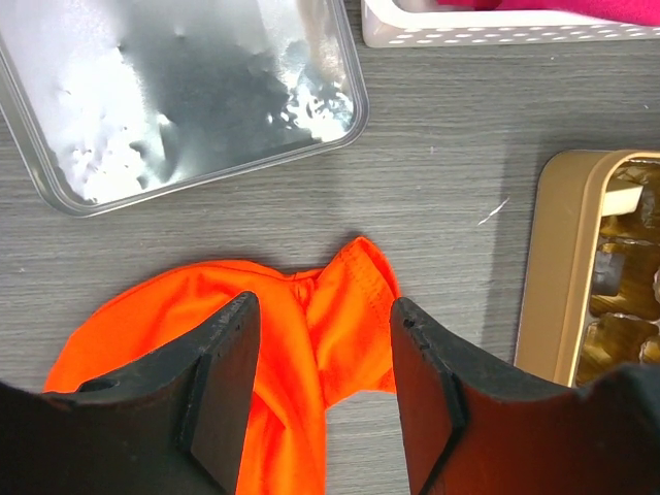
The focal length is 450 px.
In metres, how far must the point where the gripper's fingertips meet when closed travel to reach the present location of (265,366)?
0.117

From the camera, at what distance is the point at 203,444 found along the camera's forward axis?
0.272 feet

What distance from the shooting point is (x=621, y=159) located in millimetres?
219

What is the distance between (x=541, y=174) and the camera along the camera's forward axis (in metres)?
0.273

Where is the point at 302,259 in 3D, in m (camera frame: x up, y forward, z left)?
(-0.007, 0.272, 0.017)

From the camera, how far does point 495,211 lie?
0.909 ft

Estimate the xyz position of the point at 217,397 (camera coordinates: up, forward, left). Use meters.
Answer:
(-0.031, 0.093, 0.024)

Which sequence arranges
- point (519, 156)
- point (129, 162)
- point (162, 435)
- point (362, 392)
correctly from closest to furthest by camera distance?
1. point (162, 435)
2. point (129, 162)
3. point (519, 156)
4. point (362, 392)

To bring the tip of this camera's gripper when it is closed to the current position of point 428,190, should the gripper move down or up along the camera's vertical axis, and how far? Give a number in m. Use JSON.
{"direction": "up", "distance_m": 0.053}

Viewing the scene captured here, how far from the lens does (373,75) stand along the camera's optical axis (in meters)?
0.253

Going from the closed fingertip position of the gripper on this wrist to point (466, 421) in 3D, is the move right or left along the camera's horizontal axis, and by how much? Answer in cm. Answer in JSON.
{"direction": "right", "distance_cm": 2.2}

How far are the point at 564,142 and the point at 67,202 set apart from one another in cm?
29.5

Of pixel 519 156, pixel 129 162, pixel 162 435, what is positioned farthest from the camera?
pixel 519 156

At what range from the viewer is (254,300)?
0.140 metres

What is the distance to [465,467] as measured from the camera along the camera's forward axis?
6.6cm

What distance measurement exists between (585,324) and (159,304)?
23.5 cm

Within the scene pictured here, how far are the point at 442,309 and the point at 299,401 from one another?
0.107 m

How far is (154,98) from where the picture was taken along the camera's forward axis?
24.2 cm

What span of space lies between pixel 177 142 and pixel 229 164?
0.030m

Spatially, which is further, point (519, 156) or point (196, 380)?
point (519, 156)

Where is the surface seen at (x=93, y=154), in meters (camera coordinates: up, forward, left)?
(0.052, 0.246, 0.131)

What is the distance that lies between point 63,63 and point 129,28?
0.040 m

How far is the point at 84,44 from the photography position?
0.768 ft

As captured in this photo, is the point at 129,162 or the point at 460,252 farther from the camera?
the point at 460,252

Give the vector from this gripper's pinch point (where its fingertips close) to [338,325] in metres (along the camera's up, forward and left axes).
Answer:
(-0.027, 0.114, -0.007)

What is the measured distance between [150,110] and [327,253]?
0.128 metres
